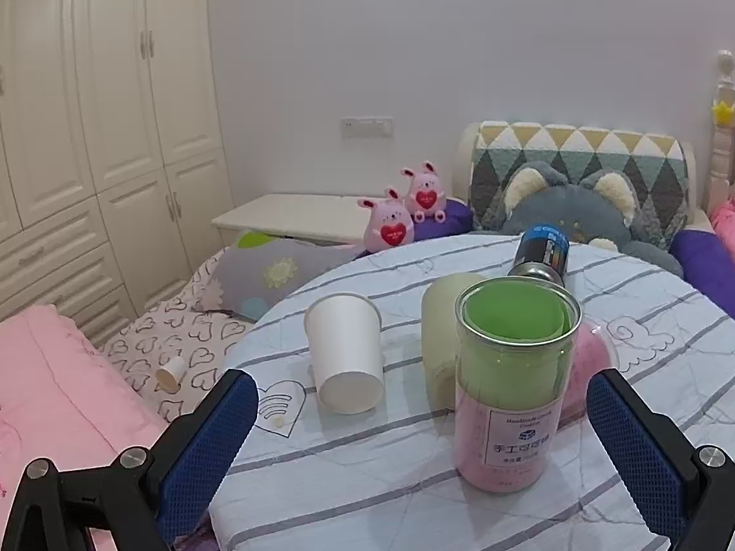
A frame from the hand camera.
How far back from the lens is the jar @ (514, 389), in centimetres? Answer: 19.2 centimetres
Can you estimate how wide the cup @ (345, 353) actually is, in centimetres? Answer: 6.0 centimetres
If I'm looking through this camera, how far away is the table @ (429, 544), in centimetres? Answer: 20.1 centimetres
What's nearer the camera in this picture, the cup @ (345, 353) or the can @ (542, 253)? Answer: the cup
